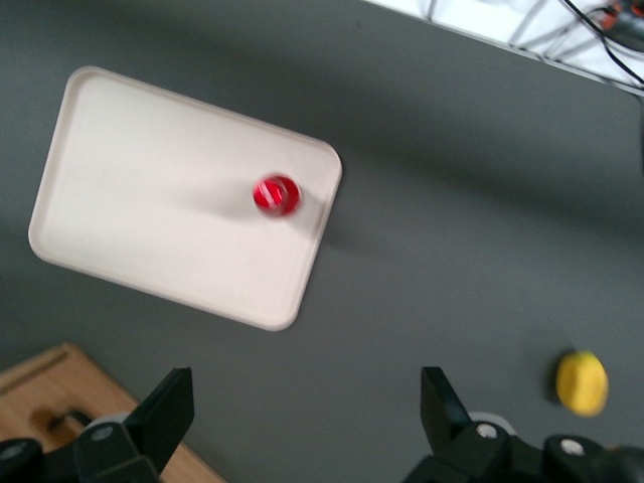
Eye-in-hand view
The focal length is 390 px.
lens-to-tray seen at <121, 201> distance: 53 centimetres
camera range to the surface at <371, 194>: 54 centimetres
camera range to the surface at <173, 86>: 52 centimetres
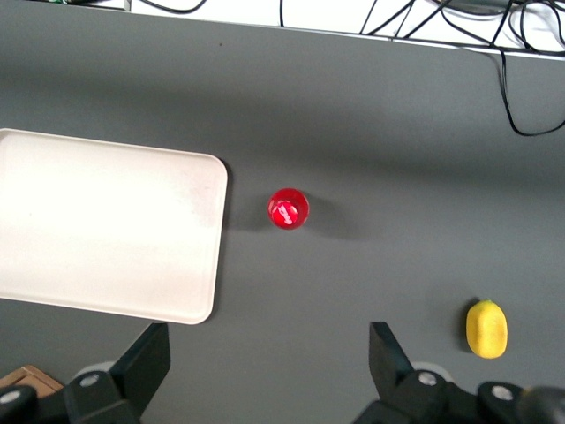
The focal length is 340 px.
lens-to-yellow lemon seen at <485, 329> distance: 49 centimetres
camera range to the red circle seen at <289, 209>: 35 centimetres
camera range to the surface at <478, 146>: 52 centimetres
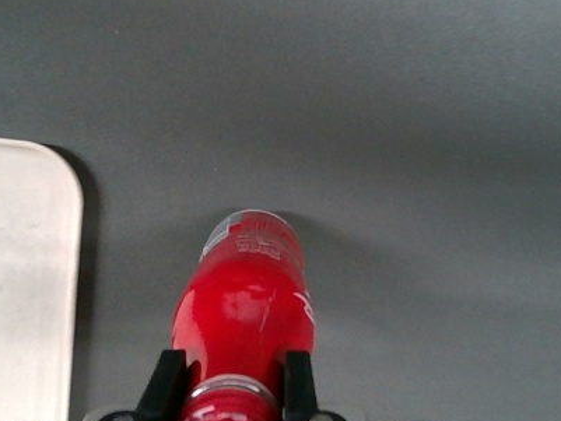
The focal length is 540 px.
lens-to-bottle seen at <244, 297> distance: 17 centimetres
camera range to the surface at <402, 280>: 33 centimetres
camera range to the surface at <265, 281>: 17 centimetres
